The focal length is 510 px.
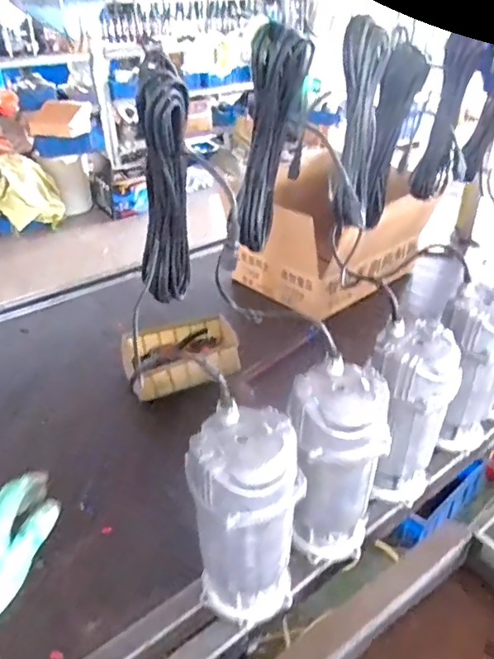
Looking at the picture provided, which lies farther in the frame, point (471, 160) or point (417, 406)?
point (471, 160)

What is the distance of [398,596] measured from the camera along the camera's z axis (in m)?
0.76

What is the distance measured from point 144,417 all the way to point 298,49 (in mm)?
761

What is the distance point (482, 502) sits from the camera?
187.7 centimetres

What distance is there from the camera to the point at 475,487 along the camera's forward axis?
1863 mm

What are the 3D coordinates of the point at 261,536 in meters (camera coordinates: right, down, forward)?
(0.017, 0.244, 0.606)

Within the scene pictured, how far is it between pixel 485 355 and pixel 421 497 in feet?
0.90

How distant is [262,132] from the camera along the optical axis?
2.684ft

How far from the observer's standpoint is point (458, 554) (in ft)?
2.69

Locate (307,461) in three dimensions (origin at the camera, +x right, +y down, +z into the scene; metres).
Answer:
(0.078, 0.169, 0.659)

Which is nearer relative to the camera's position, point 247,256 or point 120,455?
point 120,455

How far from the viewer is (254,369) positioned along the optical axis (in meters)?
1.16

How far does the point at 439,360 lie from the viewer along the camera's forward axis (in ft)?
2.38

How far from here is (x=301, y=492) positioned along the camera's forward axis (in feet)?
2.02

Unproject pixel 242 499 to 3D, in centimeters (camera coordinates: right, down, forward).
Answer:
(-0.5, 18.7, 56.6)

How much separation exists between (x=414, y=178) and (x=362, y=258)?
231 millimetres

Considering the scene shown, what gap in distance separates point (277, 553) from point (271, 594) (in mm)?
127

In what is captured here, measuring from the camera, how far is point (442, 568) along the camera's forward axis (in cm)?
81.3

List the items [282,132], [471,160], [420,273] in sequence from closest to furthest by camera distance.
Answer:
[282,132], [471,160], [420,273]

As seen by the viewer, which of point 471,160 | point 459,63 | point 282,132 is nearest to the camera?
point 282,132

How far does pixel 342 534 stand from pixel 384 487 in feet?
0.43

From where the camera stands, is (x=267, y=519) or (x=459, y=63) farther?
(x=459, y=63)

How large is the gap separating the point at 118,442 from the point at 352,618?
587 mm
